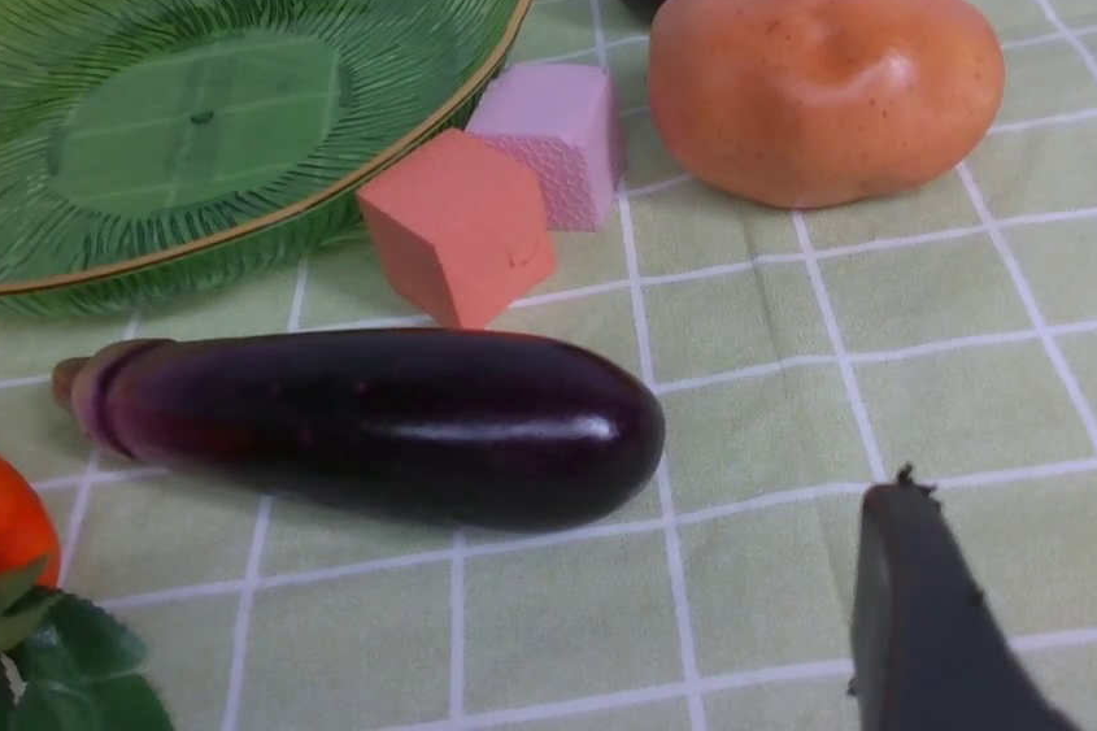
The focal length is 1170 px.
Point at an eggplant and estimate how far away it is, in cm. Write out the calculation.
Pixel: (451, 427)
Opposite edges: (349, 509), (365, 330)
Size in the image = sqrt((365 - 349)^2 + (509 - 330)^2) = 180 px
True size ≈ 4.0 cm
Depth = focal length * true size / size in the image = 1170 * 4.0 / 180 = 26.0 cm
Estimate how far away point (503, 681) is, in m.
0.242
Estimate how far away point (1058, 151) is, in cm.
33.0
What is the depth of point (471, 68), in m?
0.391
